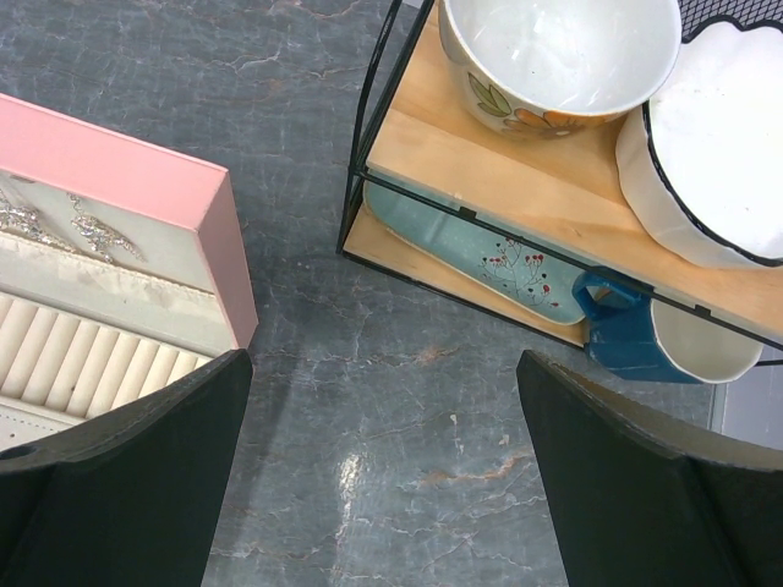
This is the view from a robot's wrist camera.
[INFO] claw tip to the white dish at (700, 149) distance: 24.8 centimetres
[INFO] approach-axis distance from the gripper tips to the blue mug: 9.9 centimetres
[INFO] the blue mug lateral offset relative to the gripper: right: 17.1 centimetres
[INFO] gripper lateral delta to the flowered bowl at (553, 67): right: 9.7 centimetres
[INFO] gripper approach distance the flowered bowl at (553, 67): 19.1 centimetres
